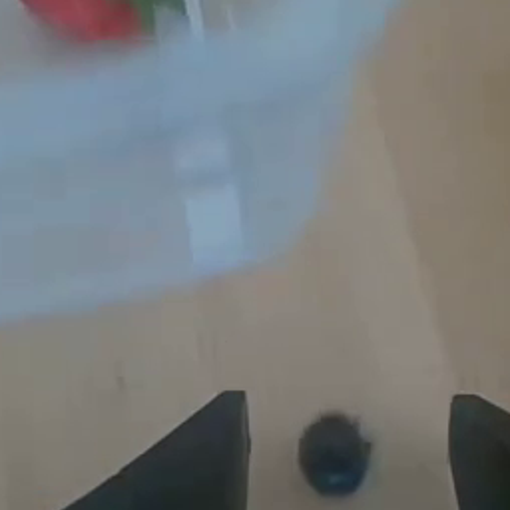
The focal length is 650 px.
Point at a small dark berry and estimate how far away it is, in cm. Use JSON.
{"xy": [331, 455], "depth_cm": 12.2}
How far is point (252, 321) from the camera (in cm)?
13.5
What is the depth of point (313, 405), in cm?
12.9
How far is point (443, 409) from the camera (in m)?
0.126
